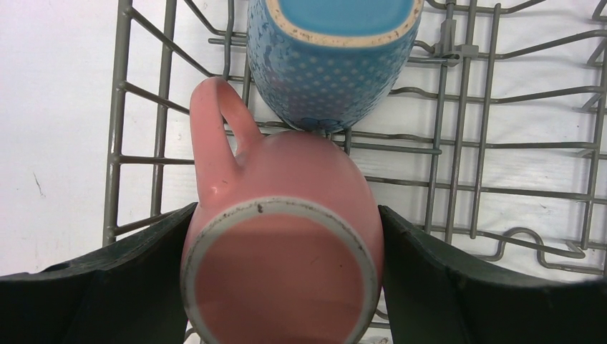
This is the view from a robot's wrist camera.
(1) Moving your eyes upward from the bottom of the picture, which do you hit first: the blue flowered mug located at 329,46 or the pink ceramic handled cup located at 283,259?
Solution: the pink ceramic handled cup
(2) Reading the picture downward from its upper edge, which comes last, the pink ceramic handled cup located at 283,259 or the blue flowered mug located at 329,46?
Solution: the pink ceramic handled cup
